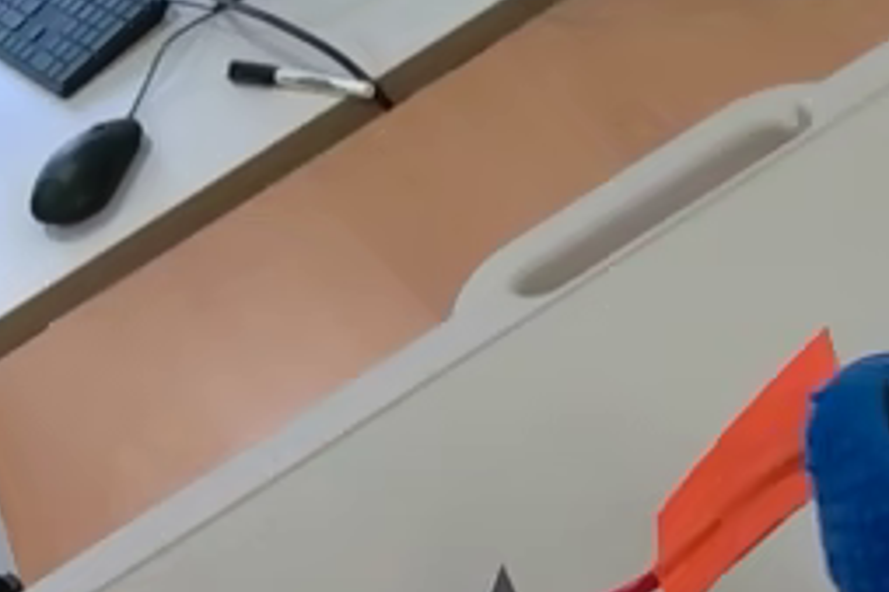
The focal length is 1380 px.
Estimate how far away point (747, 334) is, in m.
0.36
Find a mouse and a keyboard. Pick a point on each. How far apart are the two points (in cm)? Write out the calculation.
Mouse: pixel (85, 169), depth ≈ 92.8 cm
Keyboard: pixel (40, 8), depth ≈ 115.0 cm
Offset in the image plane ≈ 19.1 cm
Depth offset = 115.0 - 92.8 = 22.2 cm
Distance = sqrt(offset in the image plane^2 + depth offset^2) = sqrt(19.1^2 + 22.2^2) = 29.3 cm
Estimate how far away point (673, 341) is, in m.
0.37
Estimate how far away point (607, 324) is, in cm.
38.3
